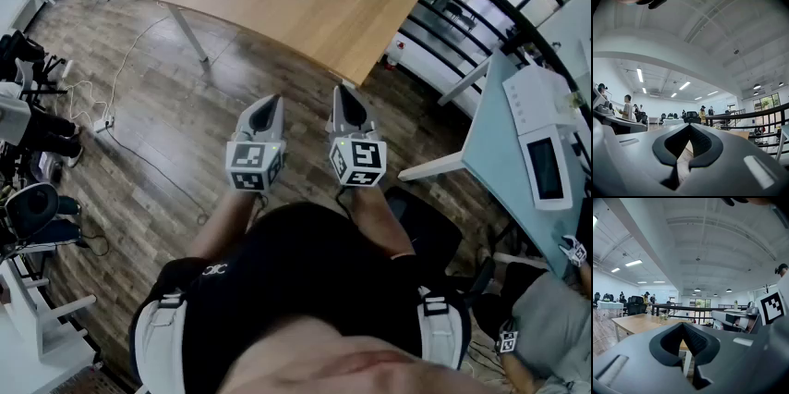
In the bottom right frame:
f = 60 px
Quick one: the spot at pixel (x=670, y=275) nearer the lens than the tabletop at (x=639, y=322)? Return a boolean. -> false
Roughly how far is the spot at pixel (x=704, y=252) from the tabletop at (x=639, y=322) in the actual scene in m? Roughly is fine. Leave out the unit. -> 3.8
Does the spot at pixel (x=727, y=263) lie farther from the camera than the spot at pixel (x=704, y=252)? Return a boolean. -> true
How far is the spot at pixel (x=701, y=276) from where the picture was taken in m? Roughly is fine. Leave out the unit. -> 5.4
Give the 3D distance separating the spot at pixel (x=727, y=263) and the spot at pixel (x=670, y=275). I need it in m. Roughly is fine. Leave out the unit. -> 3.9
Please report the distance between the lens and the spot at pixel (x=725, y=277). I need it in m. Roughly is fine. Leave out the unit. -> 5.3
